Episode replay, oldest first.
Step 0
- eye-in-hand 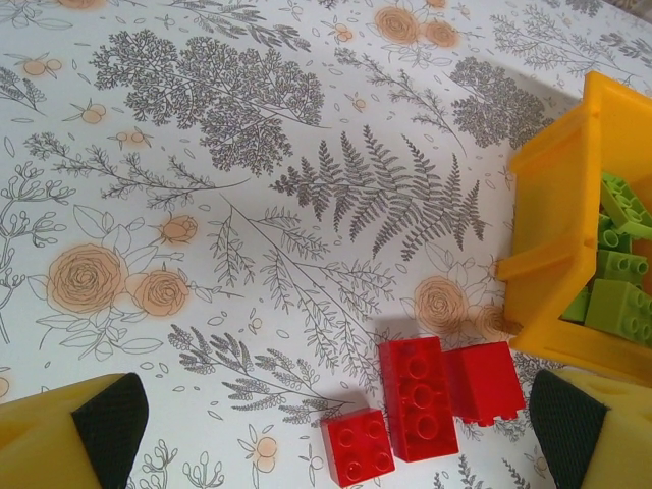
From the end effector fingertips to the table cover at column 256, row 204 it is 18 cm.
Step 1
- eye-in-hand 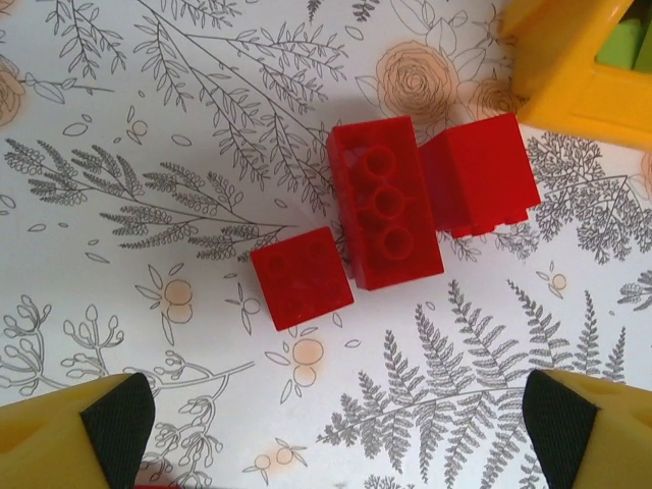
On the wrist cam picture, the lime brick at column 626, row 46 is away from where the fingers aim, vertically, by 7 cm up.
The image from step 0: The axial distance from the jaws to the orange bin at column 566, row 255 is 13 cm.
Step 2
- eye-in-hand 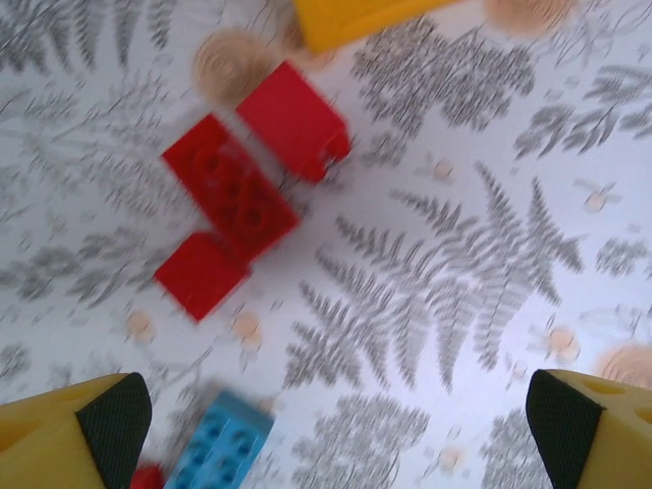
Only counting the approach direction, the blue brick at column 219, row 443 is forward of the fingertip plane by 6 cm.
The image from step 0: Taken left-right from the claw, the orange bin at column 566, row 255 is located 13 cm to the right.
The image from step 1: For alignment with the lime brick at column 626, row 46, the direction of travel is right.
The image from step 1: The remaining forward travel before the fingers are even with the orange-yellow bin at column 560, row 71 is 9 cm.
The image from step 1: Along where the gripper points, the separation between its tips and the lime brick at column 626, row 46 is 11 cm.
